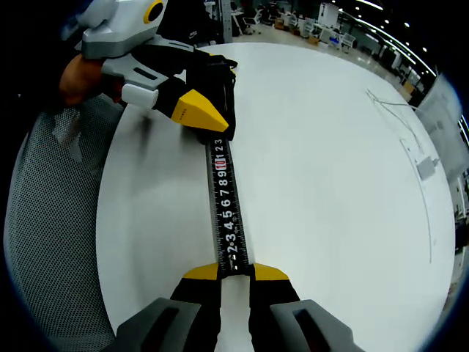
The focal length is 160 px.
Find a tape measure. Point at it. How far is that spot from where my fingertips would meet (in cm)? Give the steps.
Where the fingertips would meet: pixel (240, 257), depth: about 12.5 cm
Tape measure: pixel (229, 230), depth: about 11.4 cm
Forward = object depth - fingertip depth = 11.4 - 12.5 = -1.1 cm
Right of the fingertips: about -0.9 cm
Down from the fingertips: about -2.8 cm
Distance = sqrt(forward^2 + right^2 + down^2) = sqrt((-1.1)^2 + (-0.9)^2 + (-2.8)^2) = 3.1 cm
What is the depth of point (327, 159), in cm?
15.6
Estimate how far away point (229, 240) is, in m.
0.11
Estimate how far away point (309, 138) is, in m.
0.17
